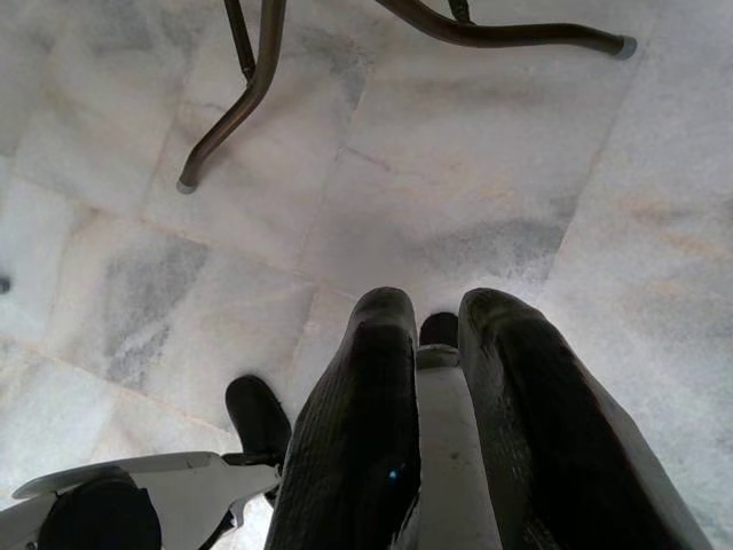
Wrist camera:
**Question:** depth from camera for the grey tiled floor at column 481, row 230
**Answer:** about 24.7 inches

**Question:** depth from camera for the point at column 593, row 272
**Answer:** about 23.5 inches

**Question:** depth from camera for the point at column 367, row 226
**Answer:** about 26.0 inches

**Question:** depth from camera for the point at column 83, row 237
**Answer:** about 30.2 inches

